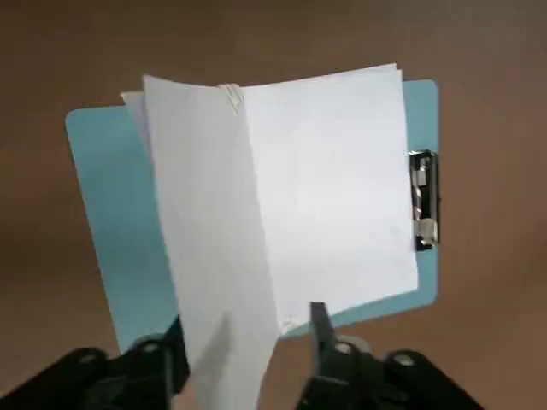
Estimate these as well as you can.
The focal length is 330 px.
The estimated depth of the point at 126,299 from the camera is 27.5 centimetres.
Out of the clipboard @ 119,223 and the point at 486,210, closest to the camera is the clipboard @ 119,223.
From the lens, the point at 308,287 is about 30.9 centimetres away.
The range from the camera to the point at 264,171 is 27.8 centimetres.
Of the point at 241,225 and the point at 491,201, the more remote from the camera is the point at 491,201.
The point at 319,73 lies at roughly 27.4 centimetres from the camera.
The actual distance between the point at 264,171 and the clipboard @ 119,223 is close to 12.4 centimetres.
